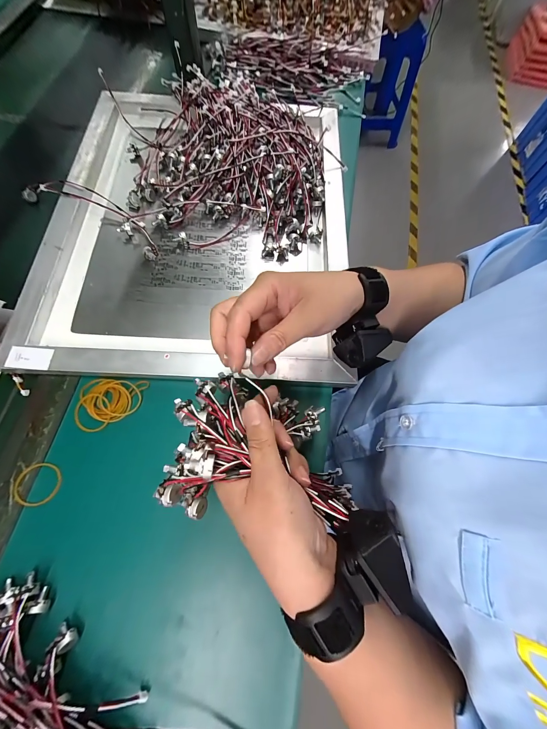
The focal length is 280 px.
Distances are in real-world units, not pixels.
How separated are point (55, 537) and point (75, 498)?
0.037 meters

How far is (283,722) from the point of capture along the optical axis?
0.787ft

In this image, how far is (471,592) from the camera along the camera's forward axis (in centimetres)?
14.1

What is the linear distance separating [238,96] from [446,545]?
638mm

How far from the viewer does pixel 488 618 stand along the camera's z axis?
0.134 m

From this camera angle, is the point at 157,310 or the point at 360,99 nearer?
the point at 157,310

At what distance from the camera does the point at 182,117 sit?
0.461 meters

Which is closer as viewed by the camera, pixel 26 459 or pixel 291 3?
pixel 26 459

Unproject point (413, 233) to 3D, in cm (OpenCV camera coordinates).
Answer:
(73.6, -69.0, 144.9)

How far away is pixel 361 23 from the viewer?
582 mm

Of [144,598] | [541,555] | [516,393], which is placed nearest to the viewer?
[541,555]

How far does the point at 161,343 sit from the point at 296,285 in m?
0.202

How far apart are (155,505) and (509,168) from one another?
94.82 inches

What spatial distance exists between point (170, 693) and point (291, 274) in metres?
0.385

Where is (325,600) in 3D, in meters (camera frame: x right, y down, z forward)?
(0.032, 0.144, 0.168)

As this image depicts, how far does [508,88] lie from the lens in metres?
1.805

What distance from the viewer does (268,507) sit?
17.4 cm

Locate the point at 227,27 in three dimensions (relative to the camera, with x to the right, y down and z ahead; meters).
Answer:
(-0.095, -0.693, 0.567)

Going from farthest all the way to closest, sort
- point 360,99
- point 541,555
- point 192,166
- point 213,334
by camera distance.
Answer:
point 360,99
point 192,166
point 213,334
point 541,555

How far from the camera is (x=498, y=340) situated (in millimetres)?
177

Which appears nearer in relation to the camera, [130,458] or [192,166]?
[130,458]

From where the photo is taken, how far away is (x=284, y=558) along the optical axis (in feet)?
0.559

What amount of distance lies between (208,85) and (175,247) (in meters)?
0.306
